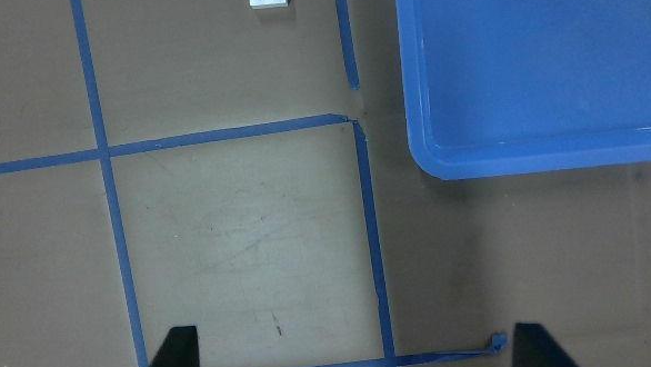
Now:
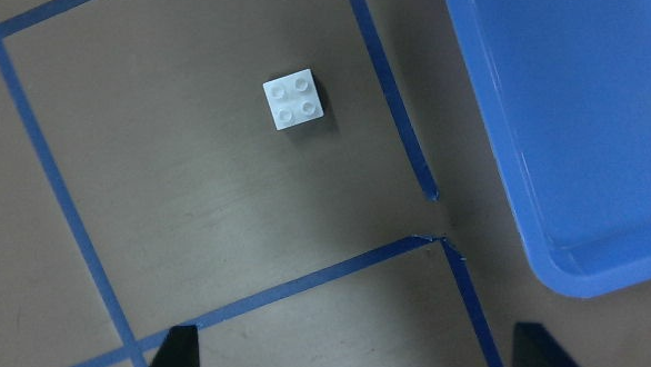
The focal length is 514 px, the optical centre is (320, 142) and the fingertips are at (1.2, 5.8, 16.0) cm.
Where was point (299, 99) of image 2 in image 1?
out of view
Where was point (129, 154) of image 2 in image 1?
[137, 2]
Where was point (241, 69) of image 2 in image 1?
out of view
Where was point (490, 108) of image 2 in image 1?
[407, 36]
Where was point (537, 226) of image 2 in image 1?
[419, 116]
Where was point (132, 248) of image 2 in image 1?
[123, 75]
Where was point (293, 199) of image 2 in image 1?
[251, 64]
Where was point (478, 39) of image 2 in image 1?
out of view
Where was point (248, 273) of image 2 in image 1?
[204, 114]
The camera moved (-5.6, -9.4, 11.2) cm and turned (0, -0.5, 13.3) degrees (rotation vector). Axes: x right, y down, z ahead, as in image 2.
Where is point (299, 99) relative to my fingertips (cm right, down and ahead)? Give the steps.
Match in image 1: out of view, so can't triangulate
Depth by eye ≈ 34.1 cm
Right of the camera = (x - centre x) · depth / focal length = (299 - 320) · 34.1 / 514 = -1.4 cm
Down from the camera = (y - centre y) · depth / focal length = (99 - 142) · 34.1 / 514 = -2.9 cm
From the fingertips = (right, down, depth) - fingertips = (-1.4, -2.9, 34.1) - (1.2, 5.8, 16.0) = (-2.6, -8.7, 18.1) cm
Between the fingers? no
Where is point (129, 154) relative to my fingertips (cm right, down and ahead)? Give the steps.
Match in image 1: (137, 2)
Lens distortion: small
With the camera's turn undone = (137, 2) rotated by (0, 0.5, -13.3) degrees = (115, 48)
Disparity in y = 48 - 154 = -106 px
Pixels from centre = 48 - 142 = -94 px
Depth = (focal length · move down - pixels from centre · move ahead) / disparity = (514 · (-9.4) - (-94) · 11.2) / (-106) = (-4831.6 - (-1052.8)) / (-106) = -3778.8 / (-106) = 35.6 cm
Right of the camera = (x - centre x) · depth / focal length = (129 - 320) · 35.6 / 514 = -13.2 cm
Down from the camera = (y - centre y) · depth / focal length = (154 - 142) · 35.6 / 514 = 0.8 cm
From the fingertips = (right, down, depth) - fingertips = (-13.2, 0.8, 35.6) - (1.2, 5.8, 16.0) = (-14.4, -5.0, 19.6) cm
Between the fingers? no
